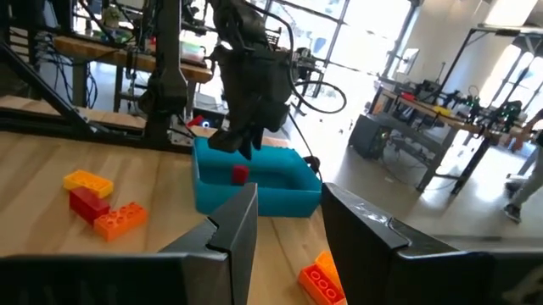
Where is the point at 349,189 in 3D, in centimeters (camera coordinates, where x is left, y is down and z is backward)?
(-73.7, 35.8, -257.1)

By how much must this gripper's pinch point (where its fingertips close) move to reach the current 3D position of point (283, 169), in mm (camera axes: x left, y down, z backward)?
(-24, 29, -578)

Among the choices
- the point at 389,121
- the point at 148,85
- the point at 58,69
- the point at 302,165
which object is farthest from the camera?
the point at 389,121

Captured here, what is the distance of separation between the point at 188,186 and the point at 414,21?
198.44 inches

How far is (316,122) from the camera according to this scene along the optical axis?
14.172 ft

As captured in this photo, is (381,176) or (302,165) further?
(381,176)

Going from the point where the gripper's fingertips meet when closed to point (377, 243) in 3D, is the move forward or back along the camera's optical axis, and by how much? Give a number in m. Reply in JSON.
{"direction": "back", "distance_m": 0.041}

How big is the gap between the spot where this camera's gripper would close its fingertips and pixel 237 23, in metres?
0.379

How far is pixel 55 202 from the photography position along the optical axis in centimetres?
41.5

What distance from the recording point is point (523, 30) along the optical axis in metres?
3.024

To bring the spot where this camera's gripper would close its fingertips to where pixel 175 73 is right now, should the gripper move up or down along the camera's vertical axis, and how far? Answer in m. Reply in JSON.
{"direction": "up", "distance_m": 0.182}

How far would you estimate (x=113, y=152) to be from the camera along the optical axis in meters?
0.582

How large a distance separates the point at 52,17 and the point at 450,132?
3401mm

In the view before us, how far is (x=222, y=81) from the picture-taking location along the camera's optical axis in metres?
0.461

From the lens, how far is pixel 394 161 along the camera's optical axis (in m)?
3.477

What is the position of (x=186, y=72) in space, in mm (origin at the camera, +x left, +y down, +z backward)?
(491, -461, -1621)

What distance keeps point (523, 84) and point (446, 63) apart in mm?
922

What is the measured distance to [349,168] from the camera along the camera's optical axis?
3.034m

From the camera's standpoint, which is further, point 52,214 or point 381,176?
point 381,176

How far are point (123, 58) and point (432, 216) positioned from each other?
2.735 metres

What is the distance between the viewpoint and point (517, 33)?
10.053 ft

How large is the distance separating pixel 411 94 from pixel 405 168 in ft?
3.100

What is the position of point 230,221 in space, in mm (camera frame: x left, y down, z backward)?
(10, 19, -73)

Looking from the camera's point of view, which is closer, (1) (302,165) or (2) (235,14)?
(2) (235,14)

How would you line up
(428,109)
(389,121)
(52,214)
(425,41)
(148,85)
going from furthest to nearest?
(425,41)
(389,121)
(428,109)
(148,85)
(52,214)

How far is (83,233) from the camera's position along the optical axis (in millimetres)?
379

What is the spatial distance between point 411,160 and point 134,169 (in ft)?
11.865
